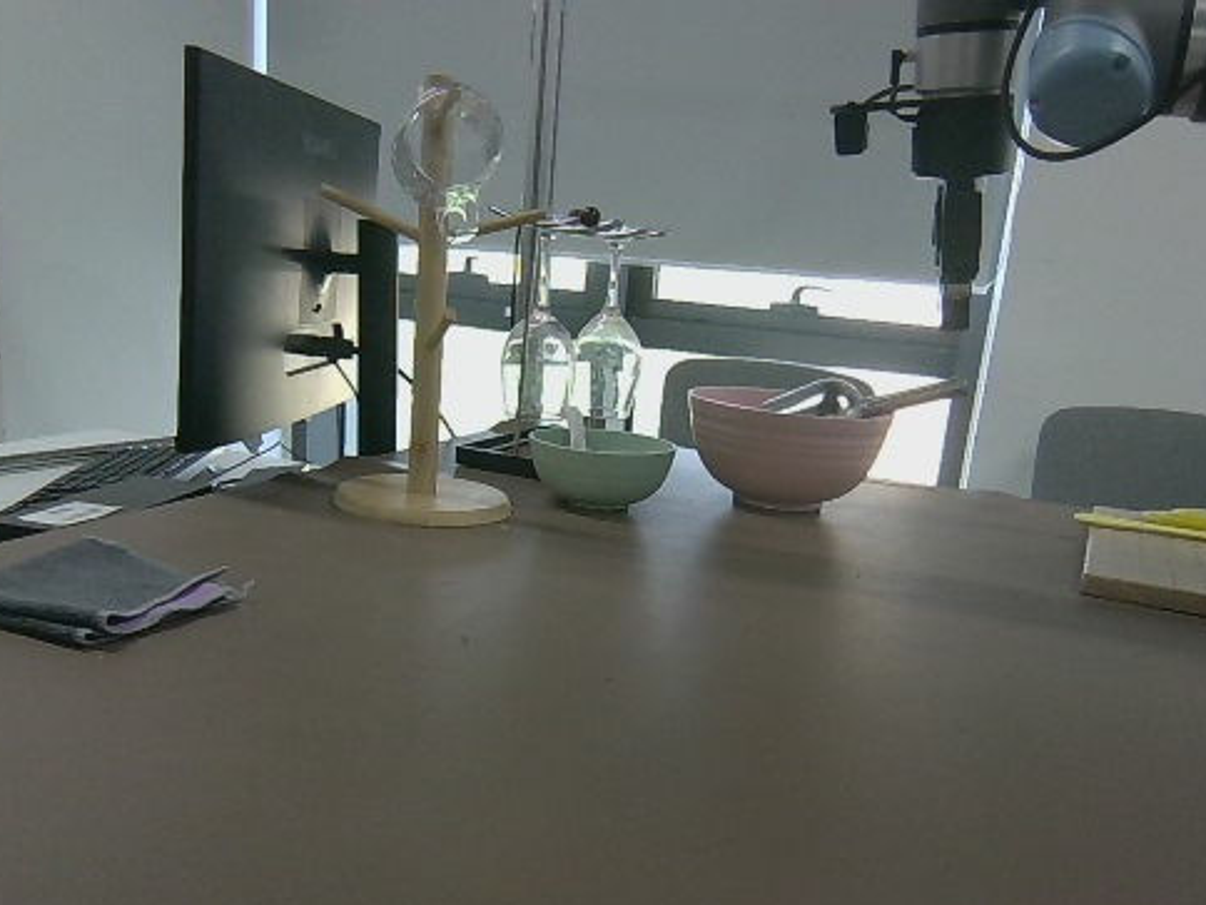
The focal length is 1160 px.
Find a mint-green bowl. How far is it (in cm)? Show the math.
Pixel: (606, 474)
Edges: (534, 464), (666, 475)
Span in pixels = √((666 − 534)² + (475 − 464)²) = 132 px
Actual span ≈ 11.7 cm
Distance from the camera = focal length × actual span ÷ span in pixels = 1160 × 11.7 ÷ 132 = 102.8 cm
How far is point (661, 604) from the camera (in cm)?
77.2
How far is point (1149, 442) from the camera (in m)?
2.12
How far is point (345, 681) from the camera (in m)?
0.59
